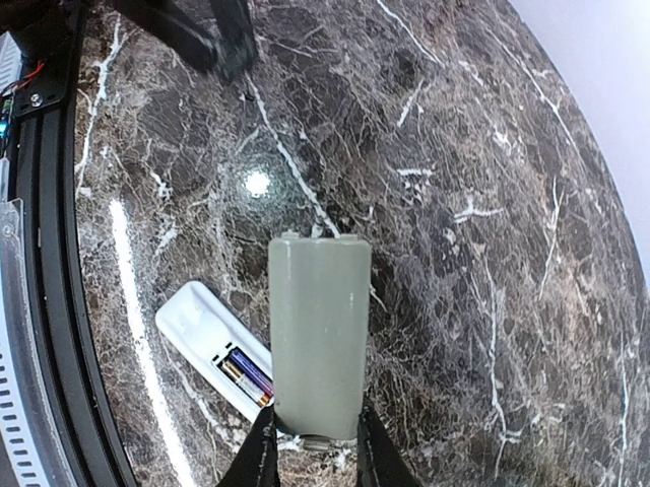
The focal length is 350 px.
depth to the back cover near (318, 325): 0.081 metres
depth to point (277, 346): 0.084 metres
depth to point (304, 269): 0.079 metres
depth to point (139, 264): 0.256 metres
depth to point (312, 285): 0.080 metres
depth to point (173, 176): 0.280 metres
